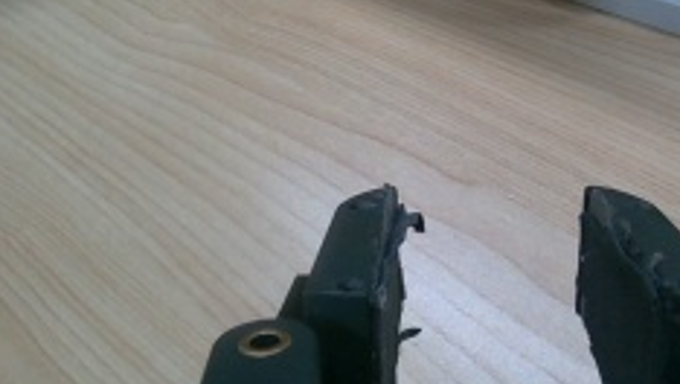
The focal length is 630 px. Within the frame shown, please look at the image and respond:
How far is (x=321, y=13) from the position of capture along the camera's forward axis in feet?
0.87

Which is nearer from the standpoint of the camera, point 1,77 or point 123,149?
point 123,149

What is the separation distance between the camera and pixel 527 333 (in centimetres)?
16.4

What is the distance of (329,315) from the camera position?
0.07m

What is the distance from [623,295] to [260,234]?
14.4 cm

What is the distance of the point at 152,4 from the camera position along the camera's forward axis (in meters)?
0.30

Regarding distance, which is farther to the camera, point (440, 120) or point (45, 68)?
point (45, 68)

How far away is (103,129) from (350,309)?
0.21 metres

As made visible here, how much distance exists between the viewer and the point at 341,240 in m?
0.09

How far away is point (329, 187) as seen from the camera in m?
0.21

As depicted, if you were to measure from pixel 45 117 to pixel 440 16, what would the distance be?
16.1 centimetres

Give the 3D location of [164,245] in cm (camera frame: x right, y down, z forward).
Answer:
(-5.6, 1.8, 21.6)

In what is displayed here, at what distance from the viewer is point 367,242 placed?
0.09 m

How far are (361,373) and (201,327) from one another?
12.7 centimetres

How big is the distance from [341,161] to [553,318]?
8.9 centimetres

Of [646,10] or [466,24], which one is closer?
[646,10]

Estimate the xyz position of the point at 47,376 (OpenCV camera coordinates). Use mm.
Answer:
(-85, 55, 200)

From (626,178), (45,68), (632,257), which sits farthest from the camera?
(45,68)

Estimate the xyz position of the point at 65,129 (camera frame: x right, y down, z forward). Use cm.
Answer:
(-10.4, -2.4, 26.3)

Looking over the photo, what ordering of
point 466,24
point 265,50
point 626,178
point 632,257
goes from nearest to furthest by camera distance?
point 632,257 < point 626,178 < point 466,24 < point 265,50

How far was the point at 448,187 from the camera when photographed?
198mm

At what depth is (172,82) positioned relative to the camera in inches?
10.33

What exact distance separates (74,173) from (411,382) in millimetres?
151
